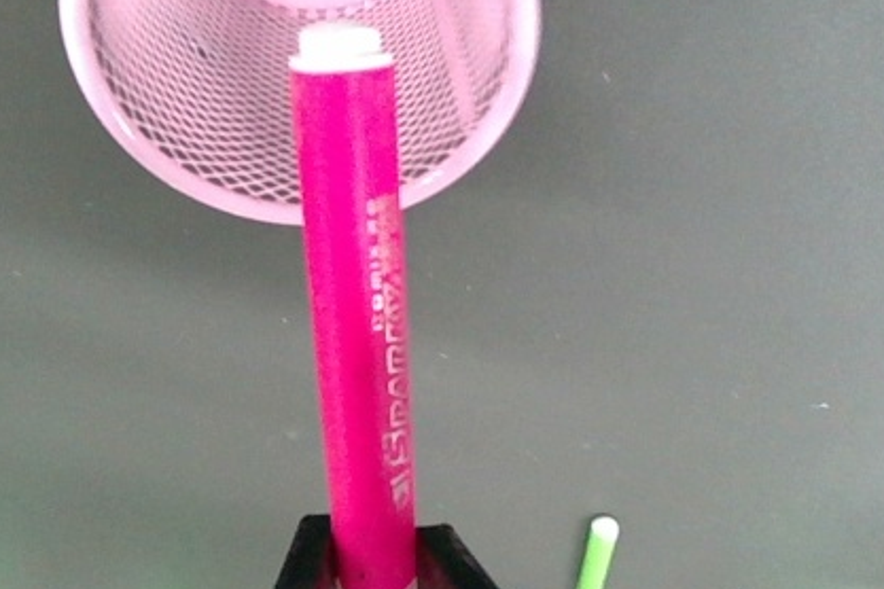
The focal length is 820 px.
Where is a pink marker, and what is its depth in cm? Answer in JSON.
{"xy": [340, 68], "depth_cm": 10.6}
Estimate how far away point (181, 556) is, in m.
0.475
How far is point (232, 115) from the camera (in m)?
0.196
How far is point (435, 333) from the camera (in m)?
0.361
